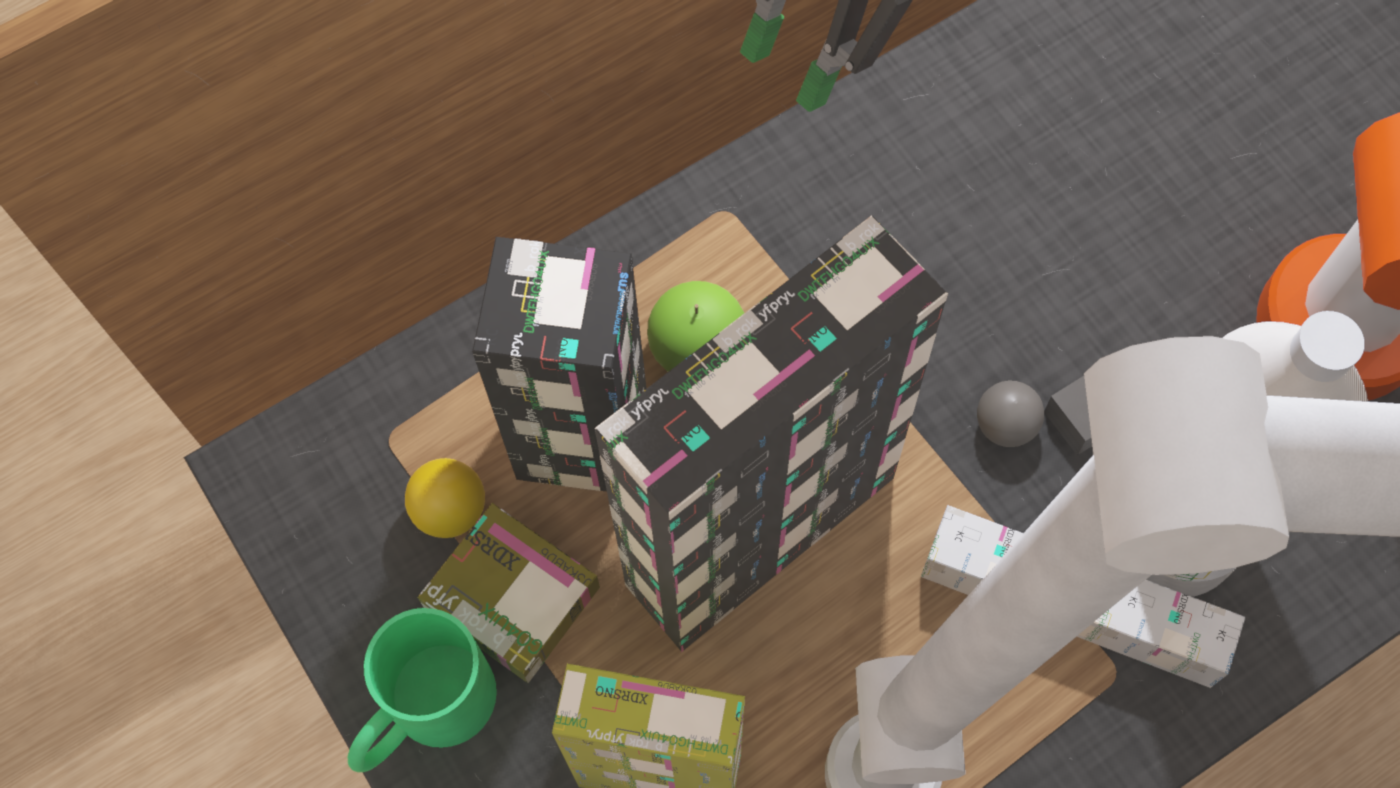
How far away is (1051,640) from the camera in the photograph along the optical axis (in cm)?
64.1

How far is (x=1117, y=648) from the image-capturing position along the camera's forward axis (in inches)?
42.11

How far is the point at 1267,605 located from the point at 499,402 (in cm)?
49.9

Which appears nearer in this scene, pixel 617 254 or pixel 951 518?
pixel 617 254

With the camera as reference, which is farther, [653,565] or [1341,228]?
[1341,228]

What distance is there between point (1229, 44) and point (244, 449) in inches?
29.30

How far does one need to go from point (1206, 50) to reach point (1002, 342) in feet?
0.910

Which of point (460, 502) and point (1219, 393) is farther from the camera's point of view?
point (460, 502)

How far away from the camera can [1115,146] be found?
1209 mm

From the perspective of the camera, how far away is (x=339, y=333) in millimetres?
1452

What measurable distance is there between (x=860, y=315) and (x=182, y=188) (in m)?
0.536

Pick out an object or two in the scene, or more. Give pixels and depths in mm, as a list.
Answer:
- box (558, 354): 920 mm

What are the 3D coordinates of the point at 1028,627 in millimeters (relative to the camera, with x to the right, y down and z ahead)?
(121, 86, 634)

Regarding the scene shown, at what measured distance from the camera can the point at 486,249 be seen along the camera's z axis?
147.9 cm

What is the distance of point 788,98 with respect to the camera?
1574 mm

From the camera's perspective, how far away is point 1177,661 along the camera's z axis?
3.433 feet

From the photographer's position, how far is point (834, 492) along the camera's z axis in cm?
102.7

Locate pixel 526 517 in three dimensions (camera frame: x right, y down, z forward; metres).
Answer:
(-0.112, 0.080, 1.113)
